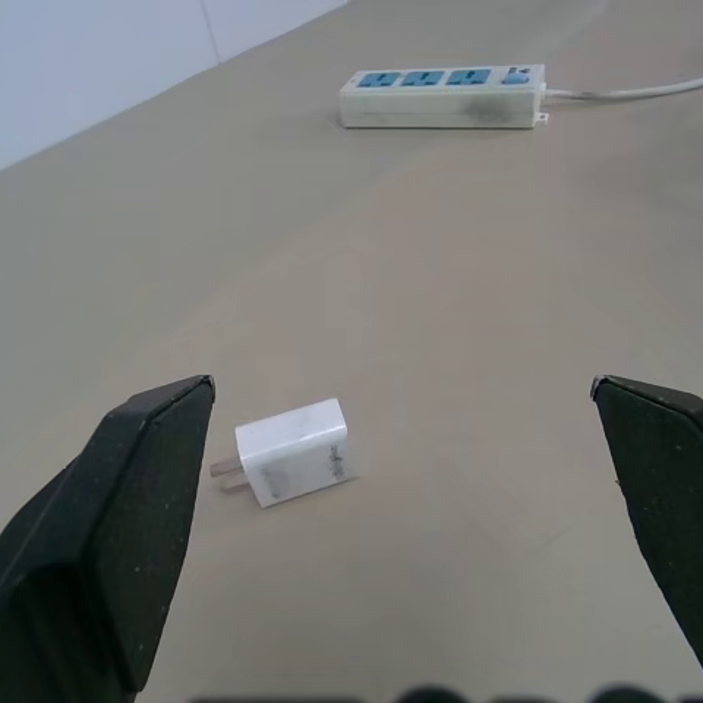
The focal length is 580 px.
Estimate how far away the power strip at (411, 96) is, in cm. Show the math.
True size ≈ 16.1 cm
Edge pixels: (340, 96), (542, 96)
Size in pixels = 542 − 340 = 202 px
Depth = focal length × true size ÷ size in pixels = 580 × 16.1 ÷ 202 = 46.2 cm
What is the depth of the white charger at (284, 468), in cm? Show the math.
True size ≈ 3.4 cm
Edge pixels: (269, 417), (293, 497)
Size in pixels = √((293 − 269)² + (497 − 417)²) = 84 px
Depth = focal length × true size ÷ size in pixels = 580 × 3.4 ÷ 84 = 23.5 cm
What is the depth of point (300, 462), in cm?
21.9
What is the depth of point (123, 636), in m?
0.065
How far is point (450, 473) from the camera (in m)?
0.228
